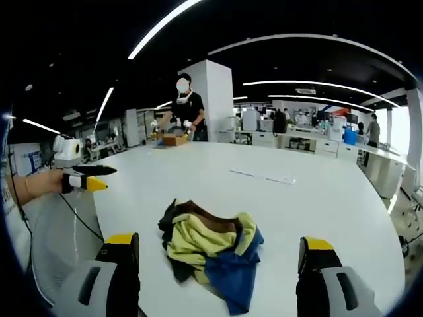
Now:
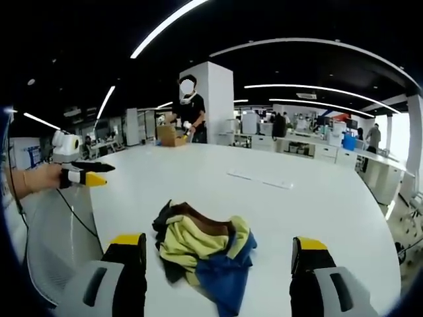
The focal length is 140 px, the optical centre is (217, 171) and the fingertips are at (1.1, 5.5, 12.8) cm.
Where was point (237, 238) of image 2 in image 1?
[244, 234]
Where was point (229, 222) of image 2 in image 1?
[236, 219]
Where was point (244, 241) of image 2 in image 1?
[251, 237]
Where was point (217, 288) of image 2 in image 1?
[226, 285]
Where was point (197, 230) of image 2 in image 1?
[204, 228]
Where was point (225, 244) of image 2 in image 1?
[232, 241]
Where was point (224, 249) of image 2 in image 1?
[232, 246]
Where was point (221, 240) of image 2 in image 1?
[229, 237]
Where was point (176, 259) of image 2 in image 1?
[183, 258]
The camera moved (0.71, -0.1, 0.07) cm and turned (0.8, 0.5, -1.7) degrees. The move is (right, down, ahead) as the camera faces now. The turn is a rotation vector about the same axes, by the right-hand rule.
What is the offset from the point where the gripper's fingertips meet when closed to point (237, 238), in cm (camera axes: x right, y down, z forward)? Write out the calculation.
Match in image 1: (244, 234)
Lens distortion: small
Corrected for the turn = (244, 234) rotated by (-0.8, -0.5, 1.7) degrees = (241, 237)
Parallax in x = 241 − 237 = 4 px, too small to triangulate
Estimated depth ≈ 22.8 cm
Right of the camera ≈ 3.6 cm
Down from the camera ≈ 11.9 cm
From the fingertips = (right, down, depth) − fingertips = (3.6, 11.9, 22.8) − (1.1, 5.5, 12.8) = (2.5, 6.4, 10.0) cm
Between the fingers? no
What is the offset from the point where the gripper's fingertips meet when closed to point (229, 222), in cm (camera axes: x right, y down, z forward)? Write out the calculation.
Match in image 1: (236, 219)
Lens distortion: small
Corrected for the turn = (236, 219) rotated by (-0.8, -0.5, 1.7) degrees = (233, 222)
Parallax in x = 233 − 229 = 4 px, too small to triangulate
Estimated depth ≈ 24.7 cm
Right of the camera ≈ 2.3 cm
Down from the camera ≈ 9.5 cm
From the fingertips = (right, down, depth) − fingertips = (2.3, 9.5, 24.7) − (1.1, 5.5, 12.8) = (1.2, 4.0, 11.9) cm
Between the fingers? no
